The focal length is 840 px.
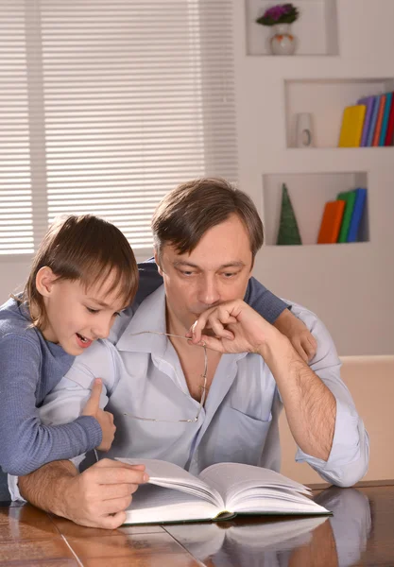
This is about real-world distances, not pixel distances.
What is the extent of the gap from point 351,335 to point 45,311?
3.36 m

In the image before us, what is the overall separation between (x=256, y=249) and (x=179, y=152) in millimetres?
2950

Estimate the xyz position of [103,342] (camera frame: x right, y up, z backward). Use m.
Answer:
(-0.20, -0.13, -1.79)

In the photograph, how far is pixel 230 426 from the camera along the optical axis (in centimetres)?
185

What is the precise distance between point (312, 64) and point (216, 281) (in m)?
3.25

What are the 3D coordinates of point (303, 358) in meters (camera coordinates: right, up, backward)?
(0.22, -0.15, -1.73)

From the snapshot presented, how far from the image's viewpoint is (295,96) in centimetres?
489

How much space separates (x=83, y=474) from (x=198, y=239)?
2.18ft

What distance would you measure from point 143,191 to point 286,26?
1.23 meters

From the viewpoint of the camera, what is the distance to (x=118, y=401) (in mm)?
1833

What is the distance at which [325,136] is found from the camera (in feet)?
16.2

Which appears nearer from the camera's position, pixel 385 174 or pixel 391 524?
pixel 391 524

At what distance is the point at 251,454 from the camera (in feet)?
6.17

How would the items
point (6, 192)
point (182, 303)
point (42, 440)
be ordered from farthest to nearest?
point (6, 192) > point (182, 303) > point (42, 440)

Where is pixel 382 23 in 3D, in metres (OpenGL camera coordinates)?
(1.06, 1.49, -4.79)

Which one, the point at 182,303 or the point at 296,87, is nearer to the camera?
the point at 182,303

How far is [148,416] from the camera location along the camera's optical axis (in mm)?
1825

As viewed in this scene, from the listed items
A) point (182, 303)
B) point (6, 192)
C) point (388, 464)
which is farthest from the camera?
point (6, 192)

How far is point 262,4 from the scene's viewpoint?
481 cm

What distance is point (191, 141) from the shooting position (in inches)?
188

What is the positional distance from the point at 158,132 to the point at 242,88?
530 millimetres

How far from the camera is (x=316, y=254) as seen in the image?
4738 mm

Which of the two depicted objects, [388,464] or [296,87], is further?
[296,87]
